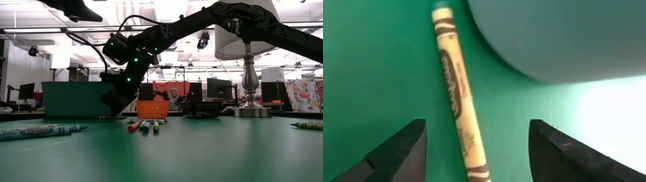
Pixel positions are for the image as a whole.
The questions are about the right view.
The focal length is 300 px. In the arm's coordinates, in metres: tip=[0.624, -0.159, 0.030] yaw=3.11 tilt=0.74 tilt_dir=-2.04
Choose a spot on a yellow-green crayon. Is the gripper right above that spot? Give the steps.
Yellow-green crayon: at (462, 110)
Going straight down, the gripper lands at: (475, 140)
Gap right in the image ≈ -0.005 m
Gap up in the image ≈ 0.011 m
Image right, in the arm's axes = (cos(yaw), sin(yaw)) = (cos(3.11), sin(3.11)) = (-1.000, 0.032)
Image up, in the arm's axes = (-sin(yaw), cos(yaw)) = (-0.032, -1.000)
Move = gap right × image right + gap up × image up = -0.005 × (-1.000, 0.032) + 0.011 × (-0.032, -1.000) = (0.005, -0.011) m
New position = tip + move = (0.624, -0.159) + (0.005, -0.011) = (0.629, -0.170) m
Length of the move = √(0.005² + (-0.011)²) = 0.012 m
Lined up (within 0.02 m)? 0.012 < 0.02, so yes
